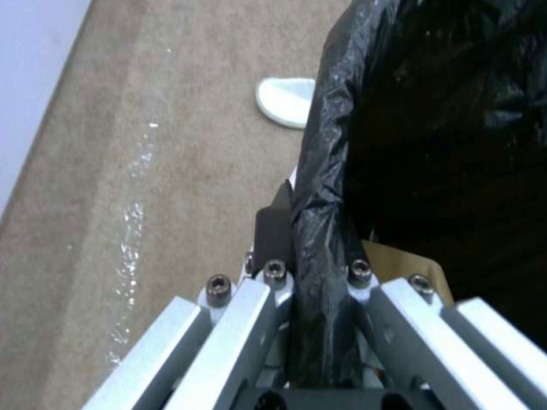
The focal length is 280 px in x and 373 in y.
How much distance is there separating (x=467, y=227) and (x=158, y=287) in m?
0.439

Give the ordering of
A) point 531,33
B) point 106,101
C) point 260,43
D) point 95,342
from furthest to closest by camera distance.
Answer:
1. point 260,43
2. point 106,101
3. point 95,342
4. point 531,33

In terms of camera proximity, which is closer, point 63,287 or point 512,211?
point 512,211

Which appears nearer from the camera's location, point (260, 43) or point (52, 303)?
point (52, 303)

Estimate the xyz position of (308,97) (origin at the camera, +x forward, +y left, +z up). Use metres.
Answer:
(0.635, -0.078, 0.181)

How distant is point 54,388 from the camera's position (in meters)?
0.409

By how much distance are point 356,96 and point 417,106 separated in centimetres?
8.9

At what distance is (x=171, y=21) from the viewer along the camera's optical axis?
2.467ft

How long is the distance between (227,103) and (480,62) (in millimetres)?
546

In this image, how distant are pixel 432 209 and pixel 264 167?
0.398 m

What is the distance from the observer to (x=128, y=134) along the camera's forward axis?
59.5 cm

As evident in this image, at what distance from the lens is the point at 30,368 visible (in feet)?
1.366

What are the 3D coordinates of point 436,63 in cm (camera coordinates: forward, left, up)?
(16.7, -9.6, 6.2)

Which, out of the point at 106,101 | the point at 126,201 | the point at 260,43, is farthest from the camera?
the point at 260,43

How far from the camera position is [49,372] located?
41.7 centimetres

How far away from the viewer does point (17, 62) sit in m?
0.508

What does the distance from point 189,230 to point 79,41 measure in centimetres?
49.2

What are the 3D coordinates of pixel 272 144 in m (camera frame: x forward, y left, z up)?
(0.614, 0.001, 0.097)

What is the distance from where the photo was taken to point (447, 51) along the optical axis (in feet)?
0.536

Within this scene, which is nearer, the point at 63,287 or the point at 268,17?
the point at 63,287

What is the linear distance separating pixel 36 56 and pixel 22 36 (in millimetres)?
36

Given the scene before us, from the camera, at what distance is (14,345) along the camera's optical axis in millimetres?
426

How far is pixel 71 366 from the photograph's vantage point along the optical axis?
1.383 ft
